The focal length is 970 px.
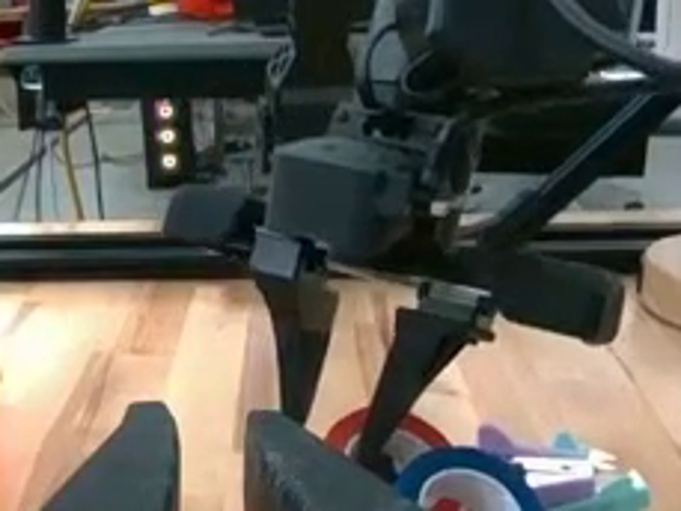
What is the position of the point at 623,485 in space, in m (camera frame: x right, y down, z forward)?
(0.132, 0.112, 0.505)

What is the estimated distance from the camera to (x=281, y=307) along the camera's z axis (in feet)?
1.414

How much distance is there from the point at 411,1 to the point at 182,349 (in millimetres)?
392

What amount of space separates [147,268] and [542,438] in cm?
39.4

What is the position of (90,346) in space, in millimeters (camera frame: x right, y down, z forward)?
(-185, 67, 695)

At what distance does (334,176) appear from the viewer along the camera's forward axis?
1.238ft

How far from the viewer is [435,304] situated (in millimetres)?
416

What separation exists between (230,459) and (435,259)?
0.655ft

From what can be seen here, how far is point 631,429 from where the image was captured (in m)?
0.605

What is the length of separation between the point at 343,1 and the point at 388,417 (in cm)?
35.2

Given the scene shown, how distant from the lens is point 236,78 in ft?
3.659

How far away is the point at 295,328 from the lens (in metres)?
0.432

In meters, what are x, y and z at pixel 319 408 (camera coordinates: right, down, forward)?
(-0.015, 0.094, 0.603)

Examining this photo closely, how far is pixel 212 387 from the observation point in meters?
0.636

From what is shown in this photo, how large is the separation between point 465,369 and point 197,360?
18.1 cm

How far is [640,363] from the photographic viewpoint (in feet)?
2.292

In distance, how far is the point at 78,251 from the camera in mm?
865
